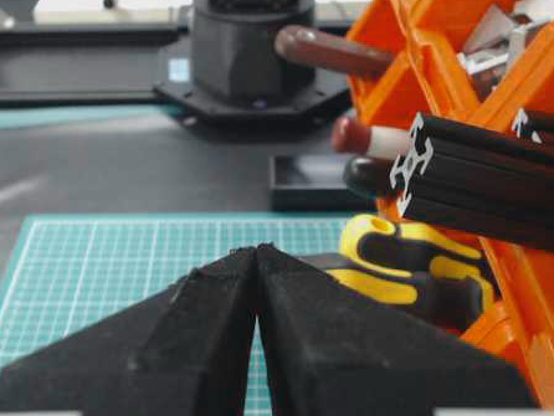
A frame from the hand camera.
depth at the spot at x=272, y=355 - 130 mm
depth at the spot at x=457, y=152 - 197 mm
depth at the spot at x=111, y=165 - 686 mm
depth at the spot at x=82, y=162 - 690 mm
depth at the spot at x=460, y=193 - 200 mm
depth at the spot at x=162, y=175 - 674 mm
